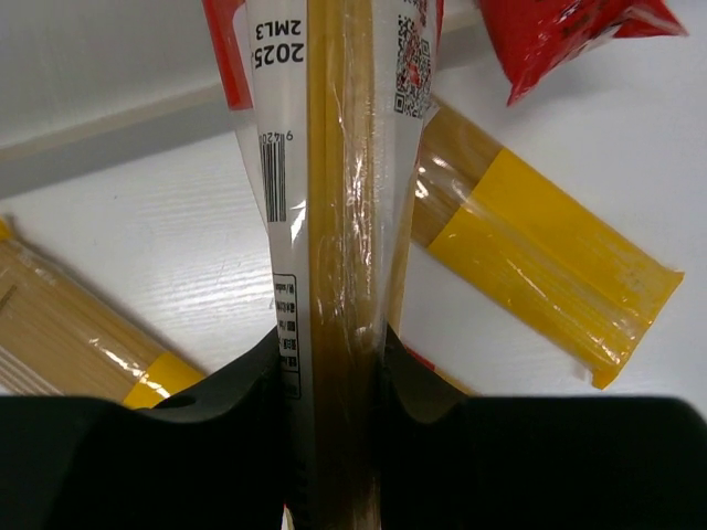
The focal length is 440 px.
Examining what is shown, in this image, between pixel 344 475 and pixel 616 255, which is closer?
pixel 344 475

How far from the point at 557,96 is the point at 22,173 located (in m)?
0.38

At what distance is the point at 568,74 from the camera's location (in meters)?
0.29

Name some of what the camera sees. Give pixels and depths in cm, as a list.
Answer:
- red packet (552, 38): 20.0 cm
- yellow packet (541, 254): 26.8 cm

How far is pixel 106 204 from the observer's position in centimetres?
29.9

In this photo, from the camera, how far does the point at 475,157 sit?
0.886 ft

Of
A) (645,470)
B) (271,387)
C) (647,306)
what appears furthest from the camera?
(647,306)

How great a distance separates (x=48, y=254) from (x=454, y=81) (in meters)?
0.31

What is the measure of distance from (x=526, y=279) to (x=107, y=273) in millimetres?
280

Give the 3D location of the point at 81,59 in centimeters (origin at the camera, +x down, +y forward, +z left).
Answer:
(-11.4, 23.3, 14.8)

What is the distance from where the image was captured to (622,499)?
2.9 centimetres

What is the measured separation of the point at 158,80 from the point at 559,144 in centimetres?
25.3

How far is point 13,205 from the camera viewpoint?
0.30 metres

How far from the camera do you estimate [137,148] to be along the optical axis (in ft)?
0.98

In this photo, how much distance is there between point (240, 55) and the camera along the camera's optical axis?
0.12 metres

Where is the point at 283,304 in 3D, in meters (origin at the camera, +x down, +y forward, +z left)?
(0.008, 0.103, 0.017)

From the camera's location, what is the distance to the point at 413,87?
0.12m

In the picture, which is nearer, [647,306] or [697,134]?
[647,306]
